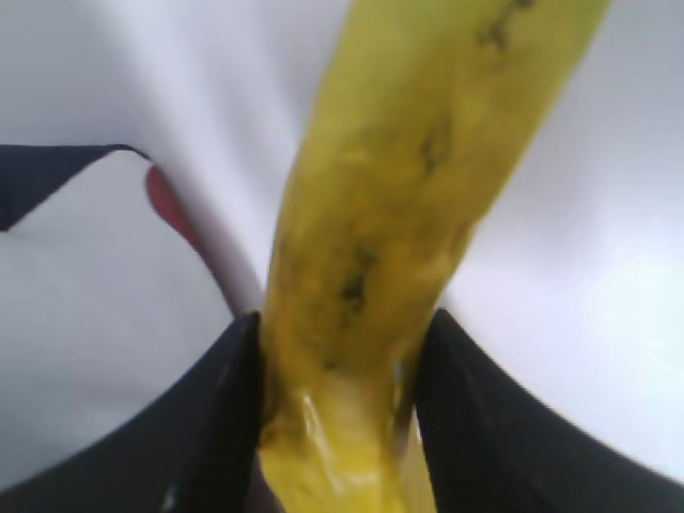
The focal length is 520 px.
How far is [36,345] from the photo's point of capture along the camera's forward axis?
13.6cm

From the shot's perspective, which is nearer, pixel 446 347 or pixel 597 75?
pixel 446 347

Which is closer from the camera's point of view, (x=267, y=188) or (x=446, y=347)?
(x=446, y=347)

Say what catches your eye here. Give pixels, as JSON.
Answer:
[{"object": "banana", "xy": [428, 159]}]

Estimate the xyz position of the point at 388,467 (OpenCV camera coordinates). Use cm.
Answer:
(0.9, 4.7, 10.7)

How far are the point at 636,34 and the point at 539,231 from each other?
0.05m

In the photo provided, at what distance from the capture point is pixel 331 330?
9.2 centimetres

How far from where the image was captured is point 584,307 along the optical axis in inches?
6.01

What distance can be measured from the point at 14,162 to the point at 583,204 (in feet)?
0.57

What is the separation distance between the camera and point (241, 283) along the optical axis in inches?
8.23

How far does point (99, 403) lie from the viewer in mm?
141

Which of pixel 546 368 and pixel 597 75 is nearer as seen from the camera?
pixel 597 75

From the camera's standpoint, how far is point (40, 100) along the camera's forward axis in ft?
0.71

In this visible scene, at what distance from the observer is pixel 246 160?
7.21 inches

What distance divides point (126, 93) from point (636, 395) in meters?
0.20

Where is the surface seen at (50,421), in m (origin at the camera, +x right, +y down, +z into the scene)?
(-0.070, 0.044, 0.126)

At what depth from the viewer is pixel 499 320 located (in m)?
0.17

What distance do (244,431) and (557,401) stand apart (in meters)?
0.11
